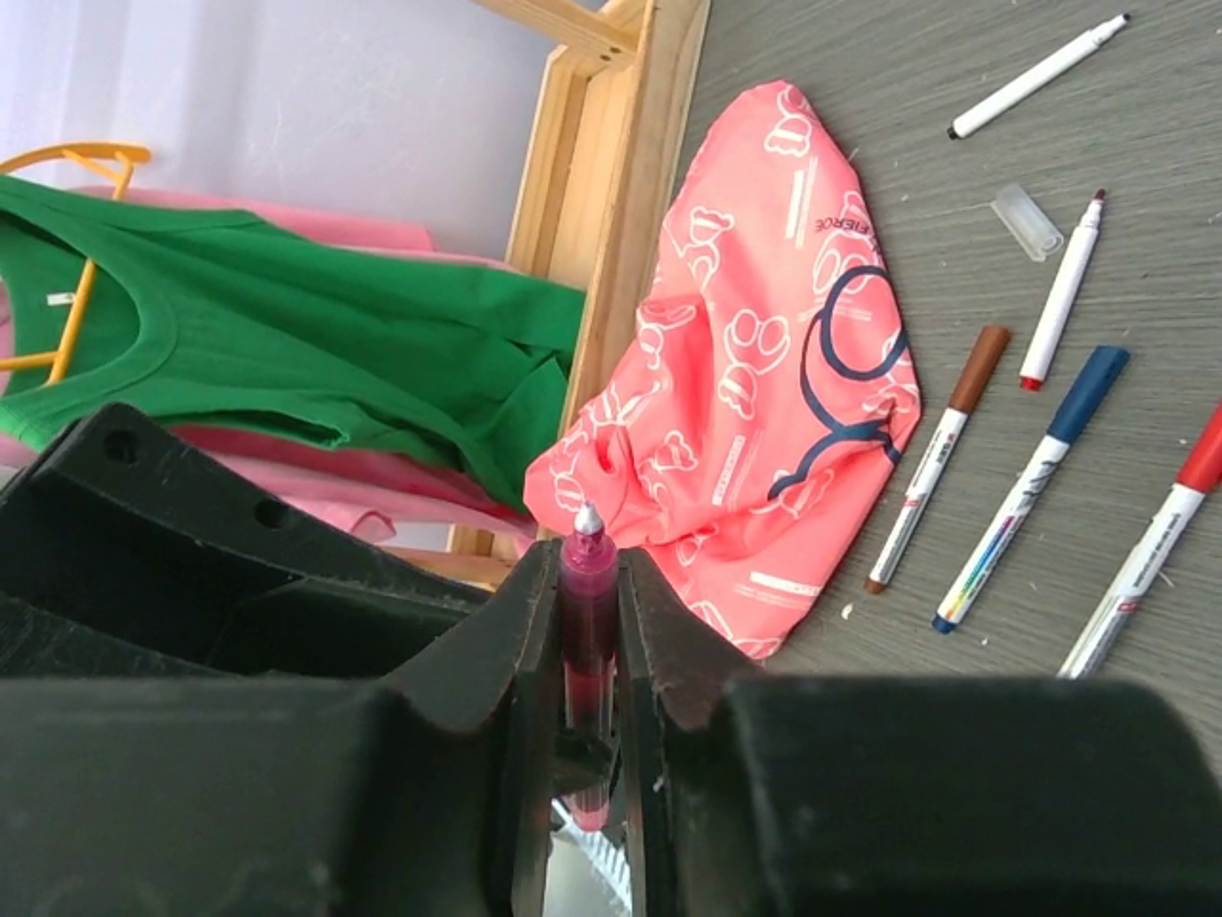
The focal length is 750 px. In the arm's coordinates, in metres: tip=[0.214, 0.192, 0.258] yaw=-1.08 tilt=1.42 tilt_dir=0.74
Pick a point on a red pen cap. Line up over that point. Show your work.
Red pen cap: pixel (1203, 469)
Spot straight below the gripper: (1183, 655)
Gap right in the image ~ 0.028 m
Gap up in the image ~ 0.060 m
Image right, in the arm's axes = (cos(yaw), sin(yaw)) = (cos(-1.08), sin(-1.08)) = (0.471, -0.882)
Image up, in the arm's axes = (-sin(yaw), cos(yaw)) = (0.882, 0.471)
Move = gap right * image right + gap up * image up = 0.028 * (0.471, -0.882) + 0.060 * (0.882, 0.471) = (0.066, 0.004) m
Target = tip + move = (0.214, 0.192) + (0.066, 0.004) = (0.280, 0.196) m
Distance to move = sqrt(0.066**2 + 0.004**2) = 0.066 m
Lined up before the move (within 0.02 m)? 0.066 >= 0.02, so no
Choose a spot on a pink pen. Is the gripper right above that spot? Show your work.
Pink pen: pixel (587, 553)
Spot straight below the gripper: (1183, 655)
Gap right in the image ~ 0.026 m, after correcting for the viewing angle (in raw pixels, the point is left of the landing spot)
Gap up in the image ~ -0.008 m, after correcting for the viewing angle (in raw pixels, the point is above the landing spot)
Image right, in the arm's axes = (cos(yaw), sin(yaw)) = (cos(-1.08), sin(-1.08)) = (0.471, -0.882)
Image up, in the arm's axes = (-sin(yaw), cos(yaw)) = (0.882, 0.471)
Move = gap right * image right + gap up * image up = 0.026 * (0.471, -0.882) + (-0.008) * (0.882, 0.471) = (0.005, -0.027) m
Target = tip + move = (0.214, 0.192) + (0.005, -0.027) = (0.219, 0.165) m
Distance to move = sqrt(0.005**2 + (-0.027)**2) = 0.027 m
Lined up (within 0.02 m)? 0.027 >= 0.02, so no
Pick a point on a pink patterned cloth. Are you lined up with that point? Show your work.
Pink patterned cloth: pixel (745, 434)
Spot straight below the gripper: (1183, 655)
Gap right in the image ~ -0.163 m
Gap up in the image ~ 0.143 m
Image right, in the arm's axes = (cos(yaw), sin(yaw)) = (cos(-1.08), sin(-1.08)) = (0.471, -0.882)
Image up, in the arm's axes = (-sin(yaw), cos(yaw)) = (0.882, 0.471)
Move = gap right * image right + gap up * image up = -0.163 * (0.471, -0.882) + 0.143 * (0.882, 0.471) = (0.049, 0.211) m
Target = tip + move = (0.214, 0.192) + (0.049, 0.211) = (0.263, 0.403) m
Distance to move = sqrt(0.049**2 + 0.211**2) = 0.217 m
Lined up (within 0.02 m)? 0.217 >= 0.02, so no
